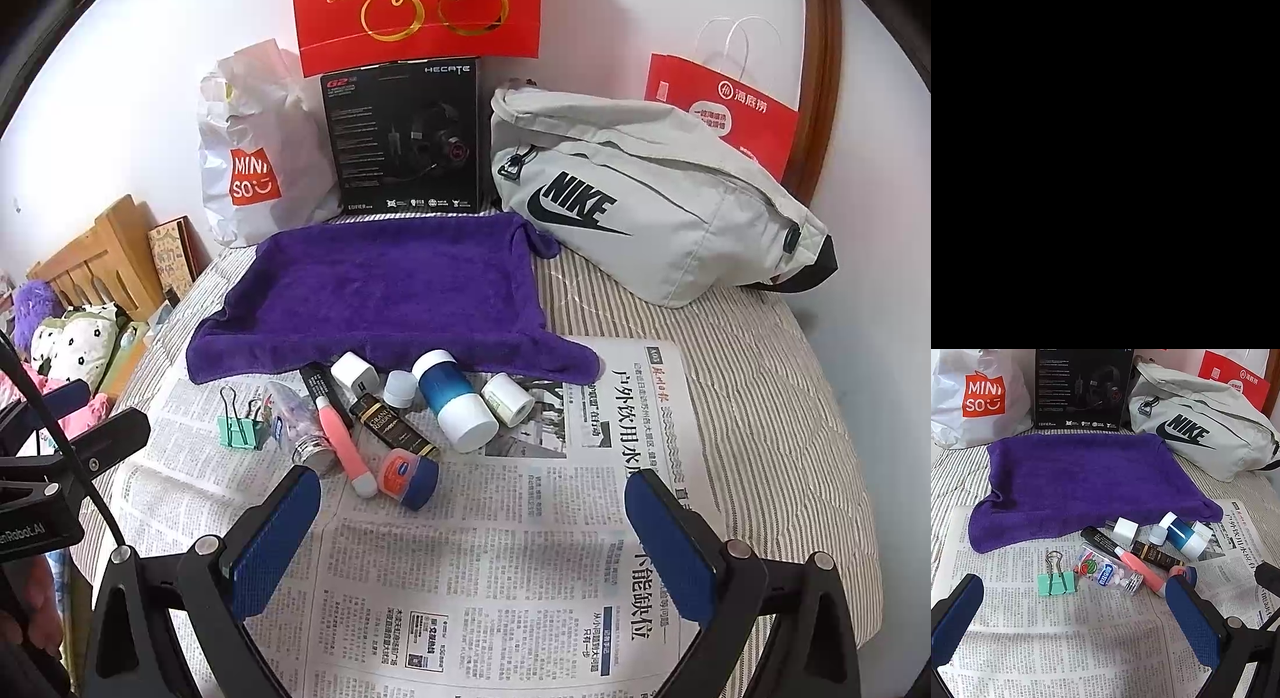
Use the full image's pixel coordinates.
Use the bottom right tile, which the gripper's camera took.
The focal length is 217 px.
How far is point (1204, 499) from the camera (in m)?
0.311
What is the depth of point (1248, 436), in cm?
32.6
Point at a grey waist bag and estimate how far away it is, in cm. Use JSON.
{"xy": [1202, 431], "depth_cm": 38.7}
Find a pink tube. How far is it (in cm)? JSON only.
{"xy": [1145, 571], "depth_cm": 24.7}
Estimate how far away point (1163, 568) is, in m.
0.267
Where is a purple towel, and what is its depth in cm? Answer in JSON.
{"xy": [1082, 477], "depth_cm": 37.5}
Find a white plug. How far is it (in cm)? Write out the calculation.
Location: (1126, 530)
Opposite edges: (1116, 540), (1124, 518)
Apparent size = √((1124 - 1116)² + (540 - 518)²) = 23 px
Physical size ≈ 3.1 cm
Depth = focal length · physical size / apparent size = 217 · 3.1 / 23 = 29.2 cm
